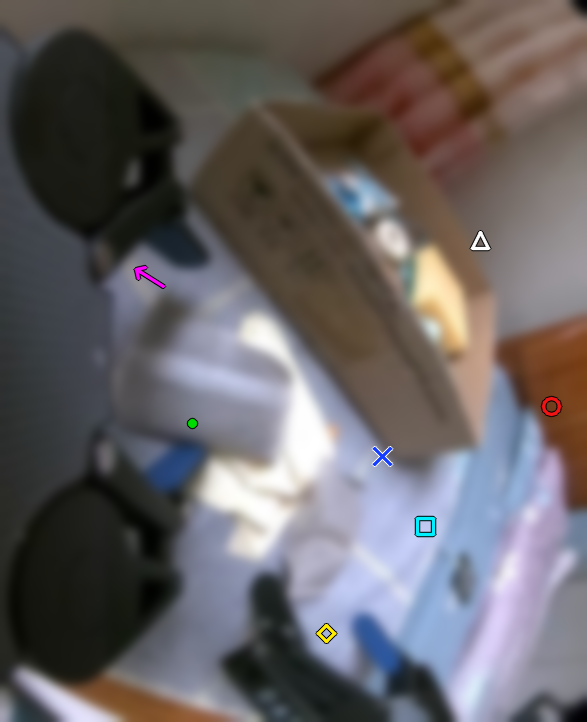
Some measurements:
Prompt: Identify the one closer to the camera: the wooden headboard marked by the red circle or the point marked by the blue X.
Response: The point marked by the blue X.

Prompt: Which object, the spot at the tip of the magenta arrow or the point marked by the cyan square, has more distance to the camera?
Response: The point marked by the cyan square.

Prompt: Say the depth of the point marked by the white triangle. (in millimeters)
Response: 921 millimetres.

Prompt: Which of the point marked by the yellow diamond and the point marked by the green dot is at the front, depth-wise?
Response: The point marked by the green dot.

